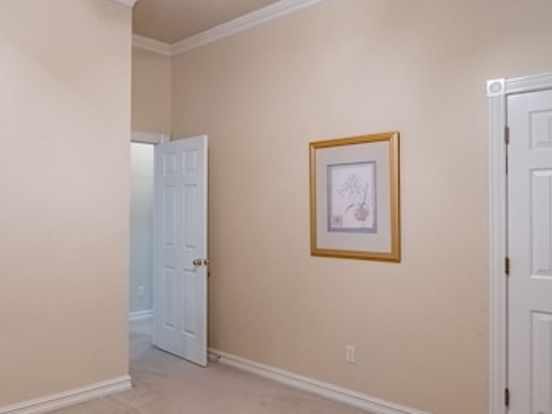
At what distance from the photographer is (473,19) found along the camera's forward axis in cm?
306

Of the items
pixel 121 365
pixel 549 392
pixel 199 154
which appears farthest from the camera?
pixel 199 154

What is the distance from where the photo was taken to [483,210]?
3004 mm

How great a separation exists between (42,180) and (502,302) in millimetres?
2833

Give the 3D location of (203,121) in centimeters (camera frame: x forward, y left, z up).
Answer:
(445, 68, 78)

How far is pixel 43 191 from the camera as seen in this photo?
3.04 metres

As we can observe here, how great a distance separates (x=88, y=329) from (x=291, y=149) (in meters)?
2.00

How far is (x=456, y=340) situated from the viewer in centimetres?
309

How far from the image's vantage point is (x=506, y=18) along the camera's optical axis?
2.96 meters

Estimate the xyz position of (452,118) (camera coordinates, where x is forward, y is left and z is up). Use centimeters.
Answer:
(312, -101, 52)

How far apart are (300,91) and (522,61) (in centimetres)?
144

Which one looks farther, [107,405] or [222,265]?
[222,265]

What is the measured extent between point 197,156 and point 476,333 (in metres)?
2.46

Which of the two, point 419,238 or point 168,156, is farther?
point 168,156

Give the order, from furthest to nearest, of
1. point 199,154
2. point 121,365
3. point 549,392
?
point 199,154 > point 121,365 > point 549,392

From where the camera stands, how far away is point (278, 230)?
12.9 feet

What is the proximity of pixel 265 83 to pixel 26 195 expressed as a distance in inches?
80.9

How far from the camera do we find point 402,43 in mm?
3317

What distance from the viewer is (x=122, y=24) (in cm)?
352

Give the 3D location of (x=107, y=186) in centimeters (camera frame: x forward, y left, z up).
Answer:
(341, 123, 15)

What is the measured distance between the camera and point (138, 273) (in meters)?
5.94

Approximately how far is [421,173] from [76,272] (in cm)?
234
